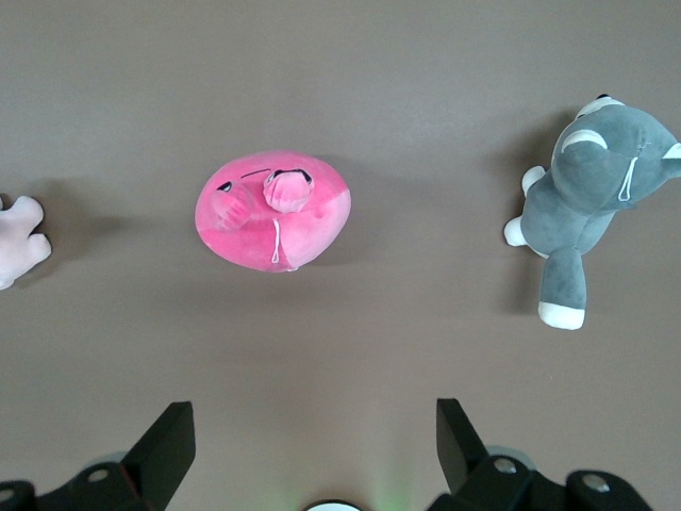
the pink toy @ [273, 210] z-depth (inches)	17.1
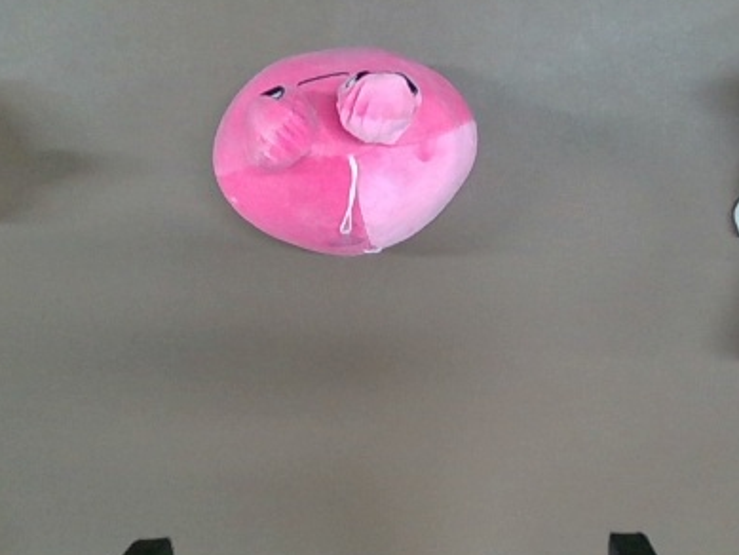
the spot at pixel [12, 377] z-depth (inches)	27.8
